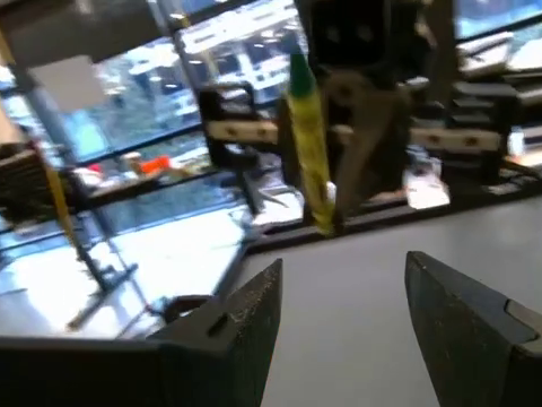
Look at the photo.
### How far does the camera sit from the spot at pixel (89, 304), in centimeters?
270.1 centimeters.

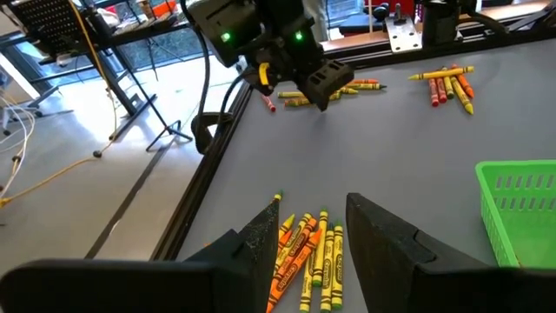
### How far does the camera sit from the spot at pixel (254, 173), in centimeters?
39.5 centimeters.

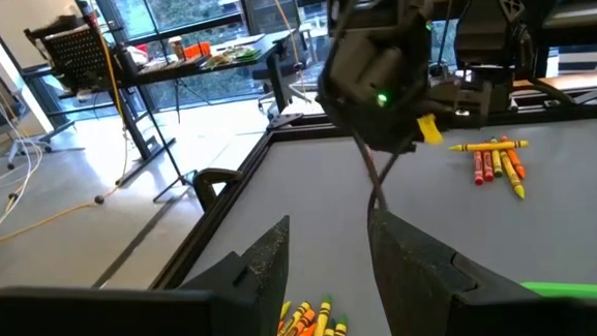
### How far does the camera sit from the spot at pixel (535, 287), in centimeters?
21.7 centimeters.

